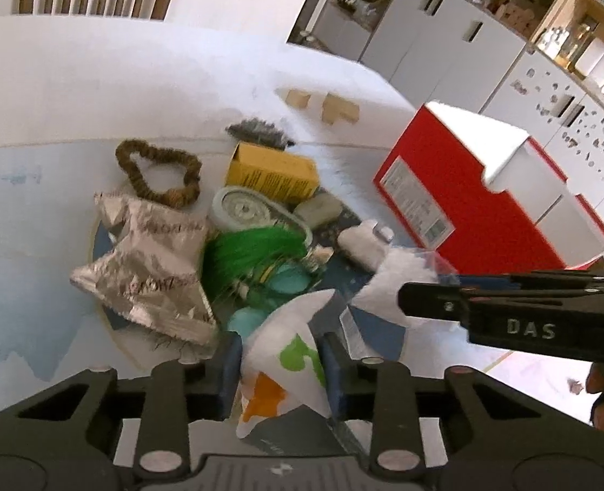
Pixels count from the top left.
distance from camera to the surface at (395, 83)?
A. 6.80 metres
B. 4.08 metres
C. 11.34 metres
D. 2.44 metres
D
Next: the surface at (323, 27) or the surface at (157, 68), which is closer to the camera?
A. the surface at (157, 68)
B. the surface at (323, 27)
A
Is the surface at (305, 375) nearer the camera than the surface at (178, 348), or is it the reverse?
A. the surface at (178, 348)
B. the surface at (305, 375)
B
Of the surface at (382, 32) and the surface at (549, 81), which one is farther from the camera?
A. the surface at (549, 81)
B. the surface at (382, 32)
B
